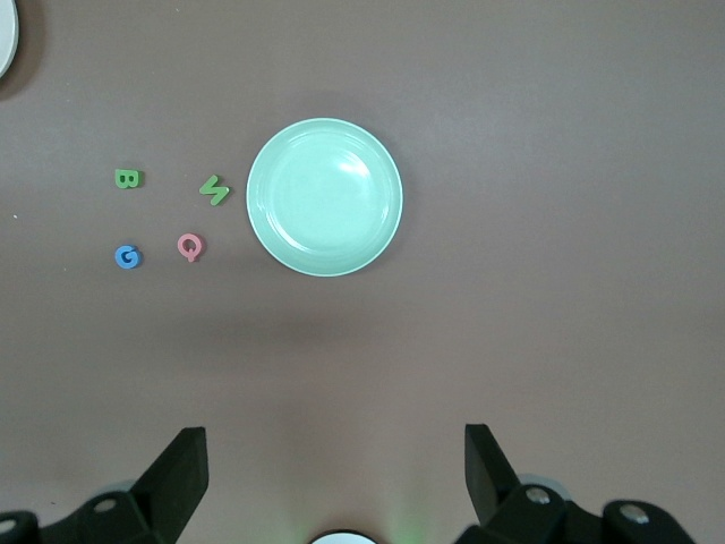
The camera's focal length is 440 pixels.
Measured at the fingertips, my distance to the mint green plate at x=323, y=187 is 44.6 cm.
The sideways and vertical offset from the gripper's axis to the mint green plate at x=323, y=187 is 3.9 cm to the left and 12.4 cm up.
